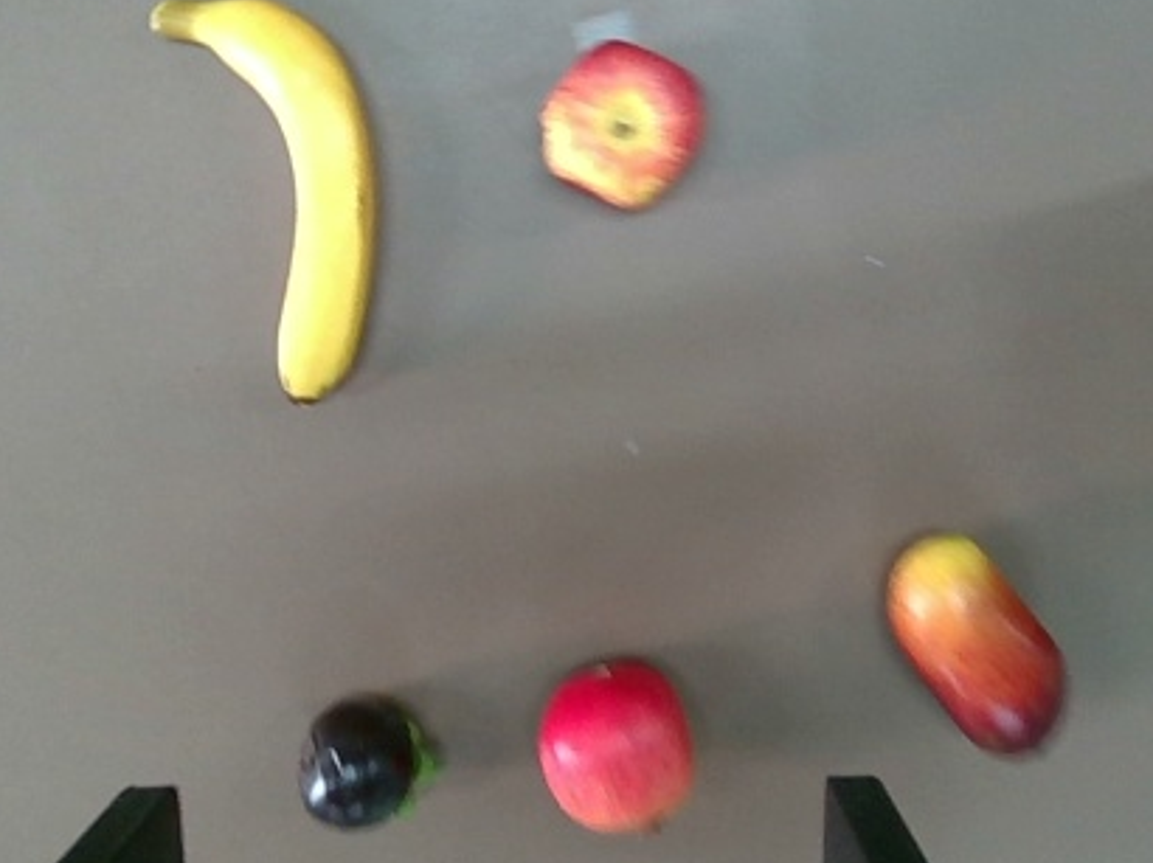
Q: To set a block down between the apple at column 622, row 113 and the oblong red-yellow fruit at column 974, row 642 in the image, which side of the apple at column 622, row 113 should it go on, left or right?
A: right
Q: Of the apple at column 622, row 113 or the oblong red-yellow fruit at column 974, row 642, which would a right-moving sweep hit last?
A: the oblong red-yellow fruit
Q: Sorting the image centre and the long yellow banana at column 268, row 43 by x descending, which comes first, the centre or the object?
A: the centre
